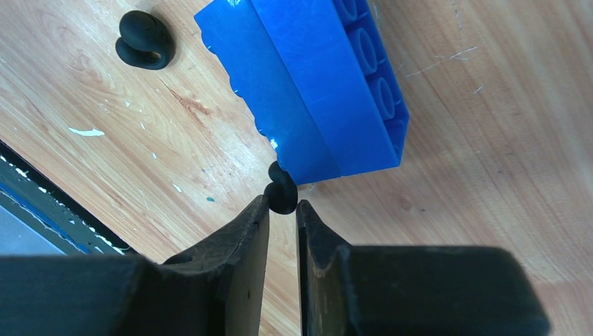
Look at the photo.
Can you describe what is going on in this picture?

Two black gripper fingers are at a small, black, curved object next to a blue plastic piece on a wooden surface, with another similar black object lying nearby.

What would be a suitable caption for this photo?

A black gripper closes in on a small dark object beside a blue plastic piece.

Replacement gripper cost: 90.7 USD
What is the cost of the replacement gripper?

90.7 USD

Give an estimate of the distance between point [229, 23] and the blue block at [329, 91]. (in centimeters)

About 3.3 cm.

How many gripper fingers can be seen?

Two

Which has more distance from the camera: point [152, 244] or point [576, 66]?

Point [152, 244].

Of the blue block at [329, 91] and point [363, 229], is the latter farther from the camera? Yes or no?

Yes.

